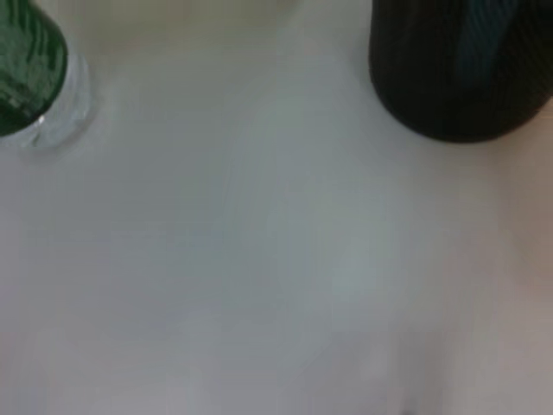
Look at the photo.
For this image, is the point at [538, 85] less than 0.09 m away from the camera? No
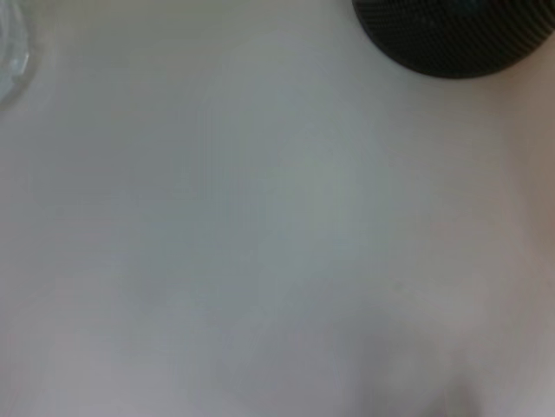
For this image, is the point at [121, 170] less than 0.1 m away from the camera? No
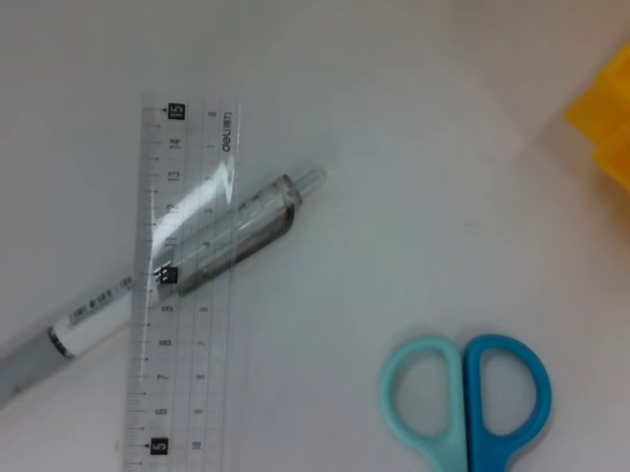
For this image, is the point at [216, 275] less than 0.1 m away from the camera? No
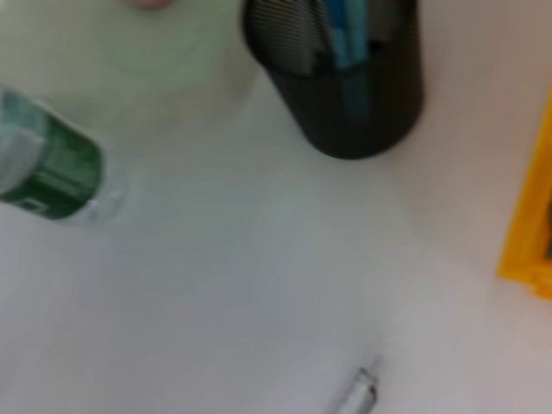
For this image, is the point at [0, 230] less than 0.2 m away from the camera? No
